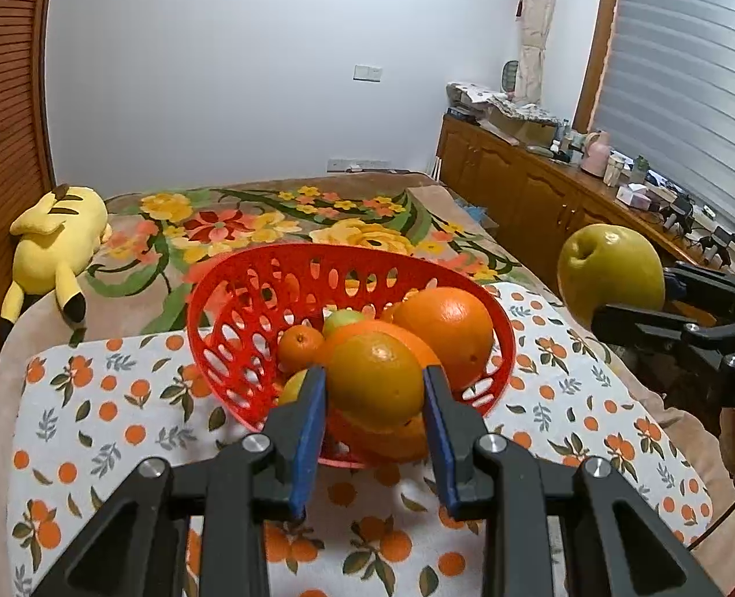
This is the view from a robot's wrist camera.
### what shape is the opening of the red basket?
round, looks oval from here

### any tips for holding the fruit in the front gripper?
grip it gently but firmly so it doesn't get bruised or slip out.

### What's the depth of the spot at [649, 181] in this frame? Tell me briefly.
The distance from the camera to the spot at [649, 181] is 127 cm.

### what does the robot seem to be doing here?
it looks like it's moving fruit into or out of the basket with its grippers.

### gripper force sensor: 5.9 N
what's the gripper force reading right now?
5.9 N

